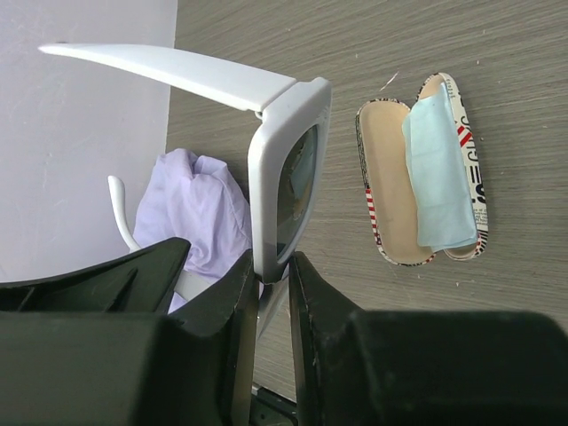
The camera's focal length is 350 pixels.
How far off is the spot at pixel (130, 256) from the spot at pixel (453, 14) in cm?
Answer:
35.5 cm
What's the camera depth reading for the spot at pixel (122, 282) in cm?
Answer:
19.1 cm
Let me know whether the spot at pixel (477, 291) is farther from the camera than 49 cm.
Answer:
no
Please tell me the depth of the spot at pixel (455, 72) as seen from the camera. Give it in cm.
Answer:
32.3 cm
What margin of depth does the spot at pixel (469, 140) have over the spot at pixel (130, 256) in cm?
Answer:
6.7 cm
camera to the spot at pixel (453, 14) distance pls
Give it in cm.
Answer:
32.7 cm
I need the actual distance from the spot at pixel (363, 147) to the spot at pixel (455, 72), not the on-screen one. Give it in cm.
Answer:
11.2 cm
